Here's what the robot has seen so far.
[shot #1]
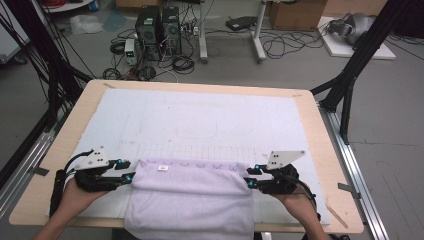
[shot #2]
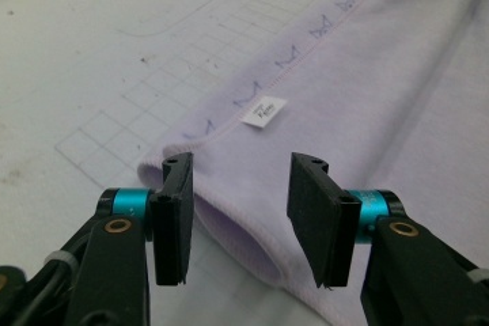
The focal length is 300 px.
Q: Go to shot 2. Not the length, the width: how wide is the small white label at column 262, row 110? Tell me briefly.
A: The width across the small white label at column 262, row 110 works out to 18 mm.
